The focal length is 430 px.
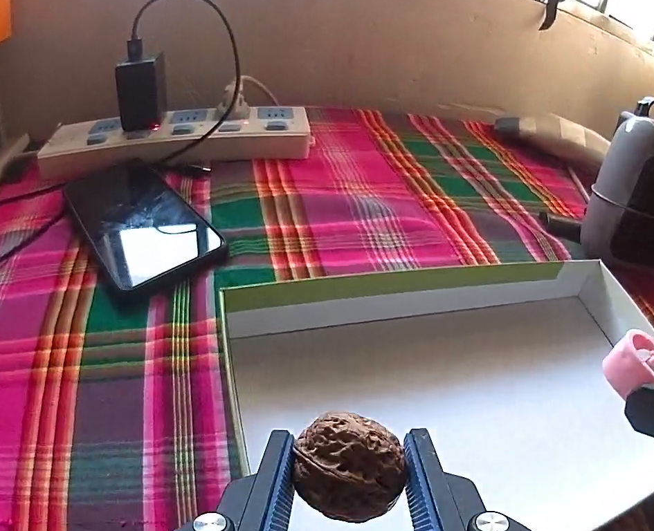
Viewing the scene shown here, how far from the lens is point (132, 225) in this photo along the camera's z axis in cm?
26.5

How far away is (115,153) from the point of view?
0.332 meters

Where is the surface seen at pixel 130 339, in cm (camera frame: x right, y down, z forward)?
(-10.4, 3.5, 20.5)

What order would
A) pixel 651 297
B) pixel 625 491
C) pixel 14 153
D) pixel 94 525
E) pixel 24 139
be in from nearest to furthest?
1. pixel 94 525
2. pixel 625 491
3. pixel 651 297
4. pixel 14 153
5. pixel 24 139

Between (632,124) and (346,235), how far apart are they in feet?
0.765

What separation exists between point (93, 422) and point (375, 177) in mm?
286

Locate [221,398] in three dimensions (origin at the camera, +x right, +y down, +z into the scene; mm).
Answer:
(-49, 60, 185)

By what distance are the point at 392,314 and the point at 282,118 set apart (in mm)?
237

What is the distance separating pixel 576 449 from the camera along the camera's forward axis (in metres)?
0.175

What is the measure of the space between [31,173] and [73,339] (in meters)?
0.250

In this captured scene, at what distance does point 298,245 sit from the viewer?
0.901 feet

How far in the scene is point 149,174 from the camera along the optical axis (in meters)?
0.315

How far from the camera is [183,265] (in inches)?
9.48

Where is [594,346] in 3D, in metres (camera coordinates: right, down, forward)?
(0.171, 0.047, 0.232)

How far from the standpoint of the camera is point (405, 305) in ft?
0.739

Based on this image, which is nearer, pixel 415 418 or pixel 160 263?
pixel 415 418

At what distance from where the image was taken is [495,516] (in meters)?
0.071

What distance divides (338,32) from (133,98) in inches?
10.21

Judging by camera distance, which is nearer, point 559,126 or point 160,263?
point 160,263

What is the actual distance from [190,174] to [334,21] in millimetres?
271

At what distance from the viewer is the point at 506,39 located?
1.588 feet

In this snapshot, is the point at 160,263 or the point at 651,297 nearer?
the point at 160,263

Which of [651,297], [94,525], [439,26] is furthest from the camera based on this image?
[439,26]
